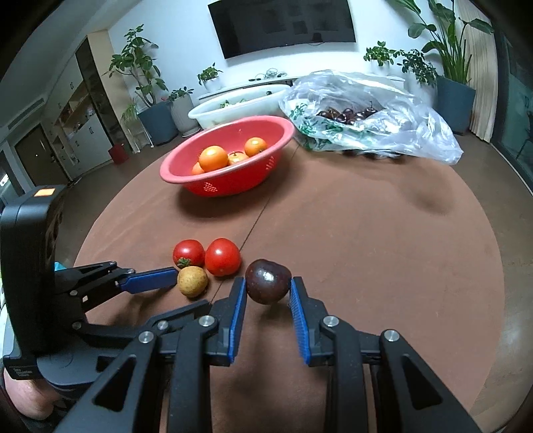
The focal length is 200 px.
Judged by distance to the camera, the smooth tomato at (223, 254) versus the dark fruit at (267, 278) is farther.
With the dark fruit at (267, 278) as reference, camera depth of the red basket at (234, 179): farther.
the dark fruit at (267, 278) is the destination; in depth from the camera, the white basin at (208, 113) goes closer
